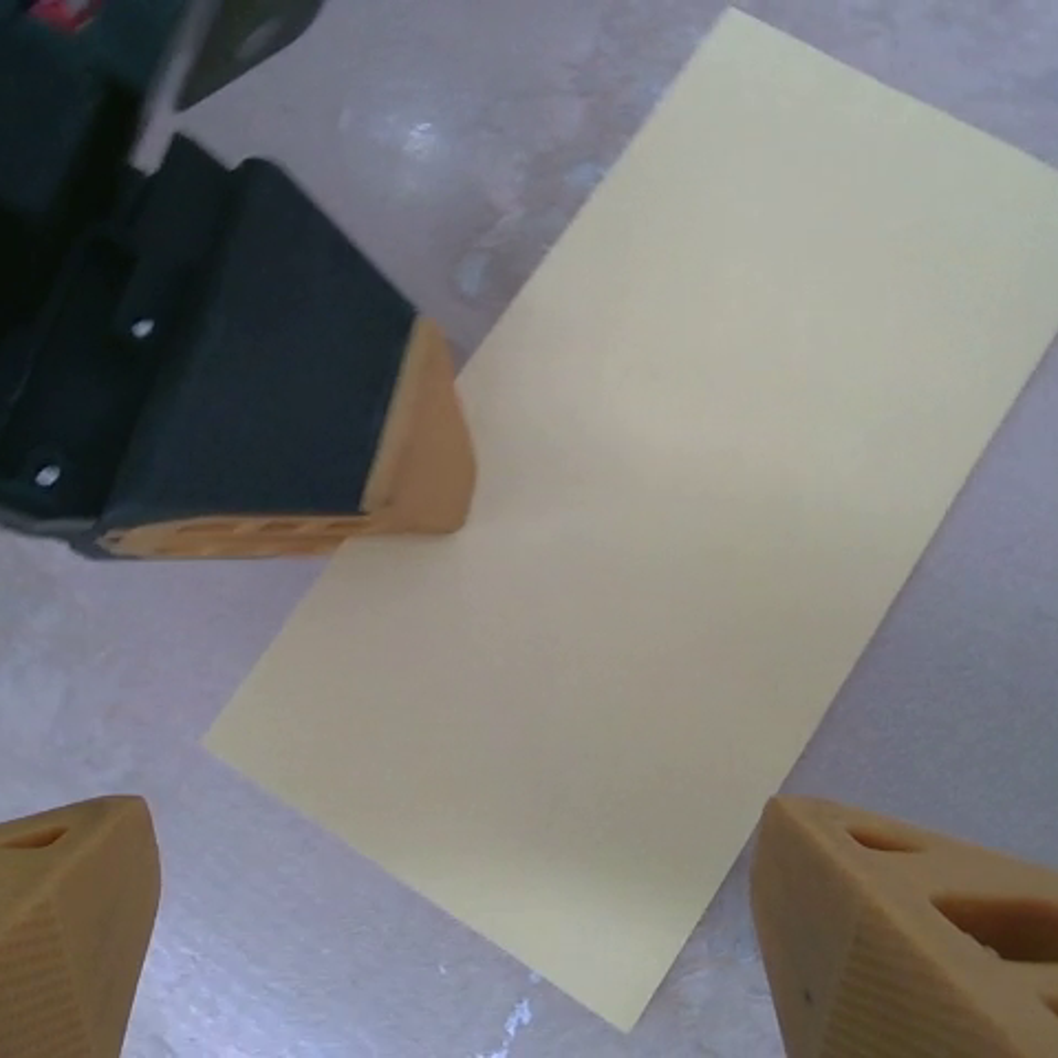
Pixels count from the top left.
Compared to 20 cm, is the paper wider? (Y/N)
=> N
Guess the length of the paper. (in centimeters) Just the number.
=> 21.5
